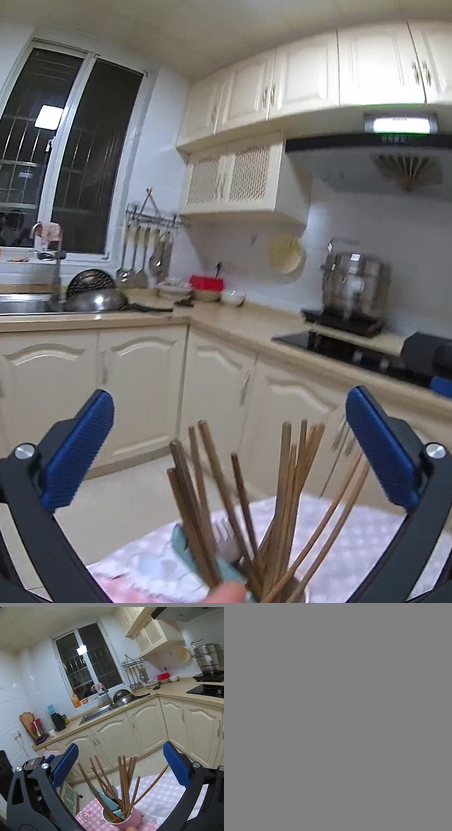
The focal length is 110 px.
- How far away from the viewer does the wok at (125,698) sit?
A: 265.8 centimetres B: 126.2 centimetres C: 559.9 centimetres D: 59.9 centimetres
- B
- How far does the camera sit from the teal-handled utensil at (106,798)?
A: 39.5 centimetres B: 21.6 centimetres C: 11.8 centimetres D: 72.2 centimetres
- B
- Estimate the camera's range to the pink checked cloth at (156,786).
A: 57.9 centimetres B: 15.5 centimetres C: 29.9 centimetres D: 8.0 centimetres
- C
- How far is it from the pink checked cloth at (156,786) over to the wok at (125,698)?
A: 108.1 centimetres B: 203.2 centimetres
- A
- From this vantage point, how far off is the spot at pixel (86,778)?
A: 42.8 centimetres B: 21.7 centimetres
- B
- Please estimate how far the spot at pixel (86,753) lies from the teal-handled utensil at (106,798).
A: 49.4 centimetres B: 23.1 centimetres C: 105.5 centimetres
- C
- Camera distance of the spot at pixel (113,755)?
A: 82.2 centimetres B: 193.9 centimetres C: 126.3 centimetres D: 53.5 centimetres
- C
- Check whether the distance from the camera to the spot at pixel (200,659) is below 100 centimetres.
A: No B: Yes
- B
